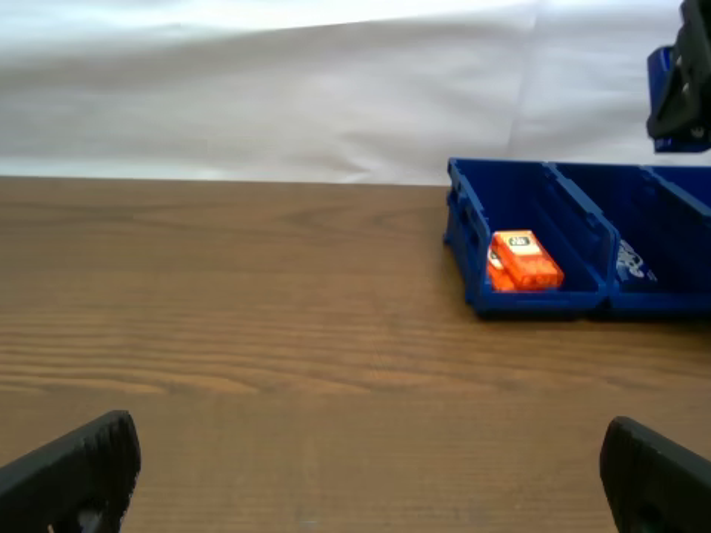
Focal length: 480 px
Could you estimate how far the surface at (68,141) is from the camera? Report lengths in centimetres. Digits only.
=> 58.6
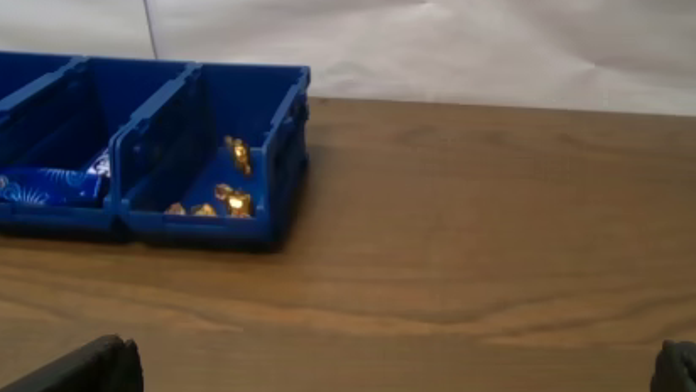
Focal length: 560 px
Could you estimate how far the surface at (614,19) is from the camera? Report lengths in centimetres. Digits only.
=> 53.0
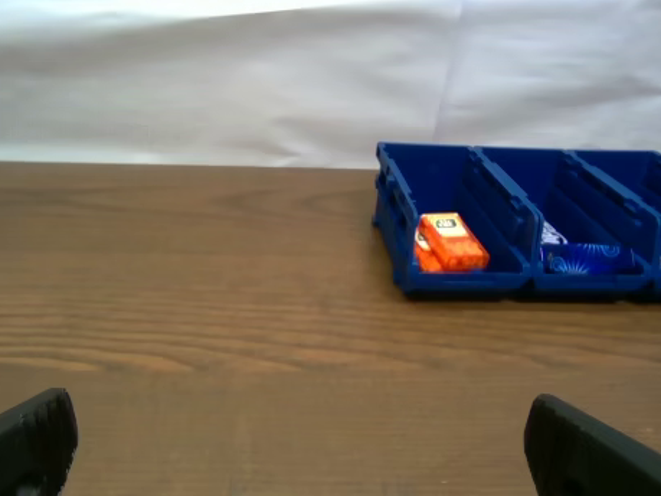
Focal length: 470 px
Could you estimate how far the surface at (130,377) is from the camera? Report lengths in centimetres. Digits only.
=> 30.1
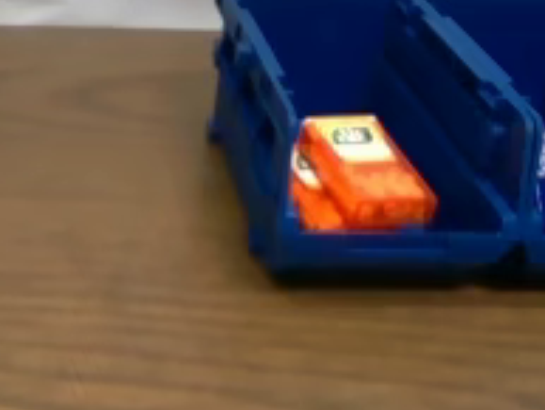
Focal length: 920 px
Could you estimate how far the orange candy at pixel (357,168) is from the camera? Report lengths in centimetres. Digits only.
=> 40.5
